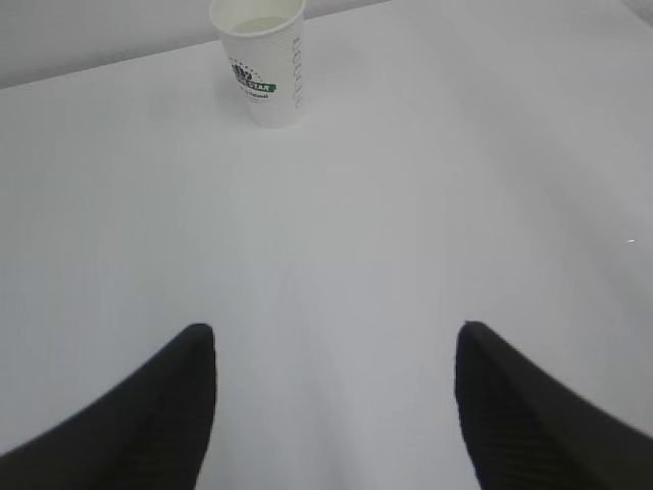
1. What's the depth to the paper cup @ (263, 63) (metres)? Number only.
0.455
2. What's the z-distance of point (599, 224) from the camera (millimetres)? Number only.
417
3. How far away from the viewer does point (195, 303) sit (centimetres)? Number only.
40.5
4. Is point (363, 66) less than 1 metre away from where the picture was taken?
yep
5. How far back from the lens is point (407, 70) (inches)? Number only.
22.0
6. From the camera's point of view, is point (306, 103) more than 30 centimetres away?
yep
